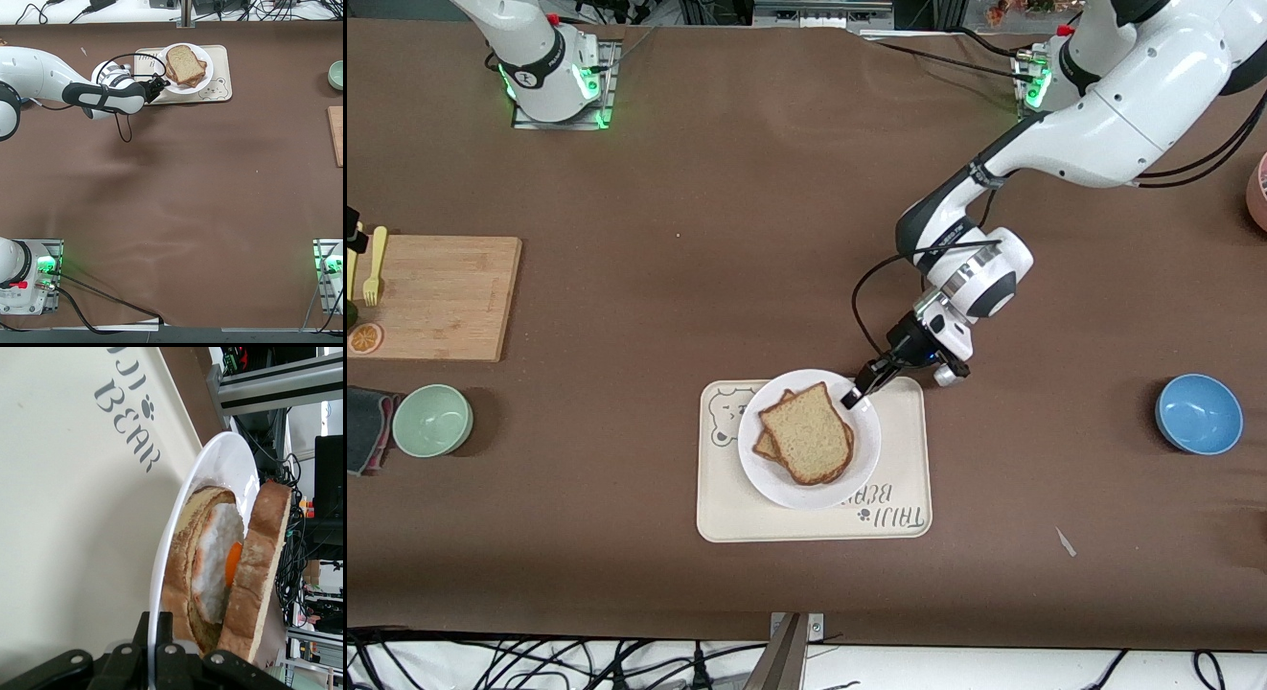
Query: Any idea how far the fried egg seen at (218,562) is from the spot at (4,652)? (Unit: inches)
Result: Approximately 5 inches
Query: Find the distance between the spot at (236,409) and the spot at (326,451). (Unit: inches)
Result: Approximately 22 inches
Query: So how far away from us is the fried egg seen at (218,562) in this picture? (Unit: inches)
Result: Approximately 8 inches
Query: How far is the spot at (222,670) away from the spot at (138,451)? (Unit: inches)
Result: Approximately 7 inches
